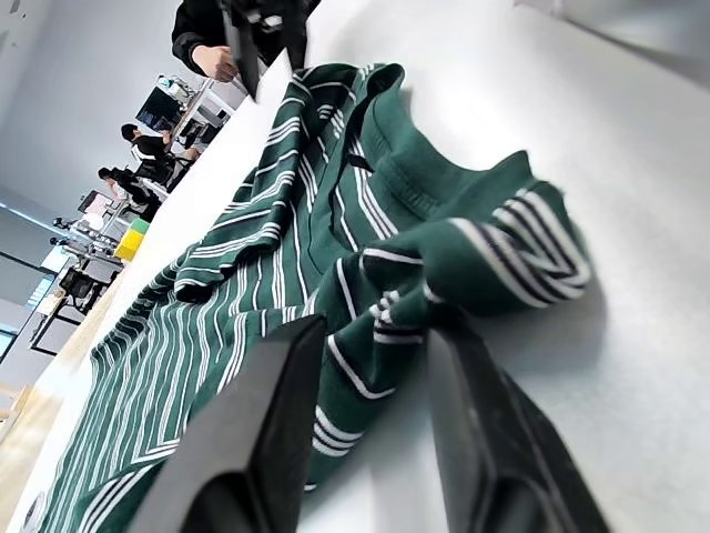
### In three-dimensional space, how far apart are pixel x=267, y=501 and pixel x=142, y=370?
0.287 m

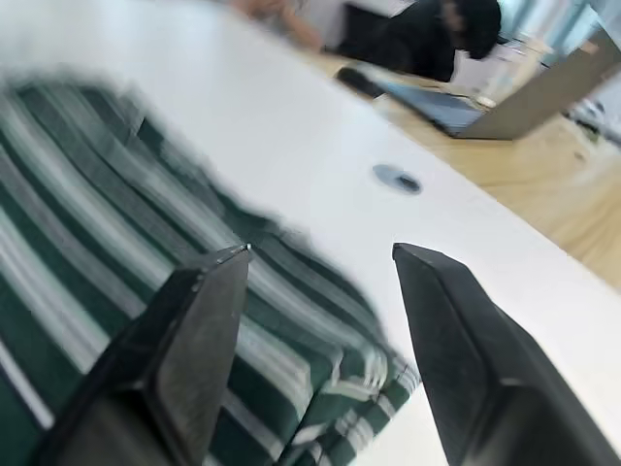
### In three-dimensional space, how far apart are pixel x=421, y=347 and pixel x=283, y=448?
0.076 m

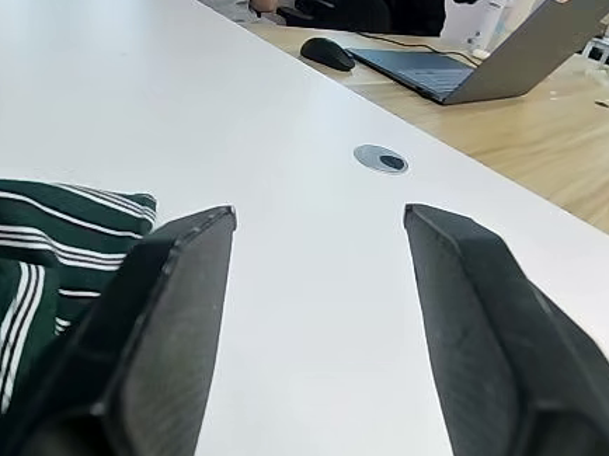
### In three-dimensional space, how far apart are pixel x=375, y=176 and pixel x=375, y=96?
0.270 m

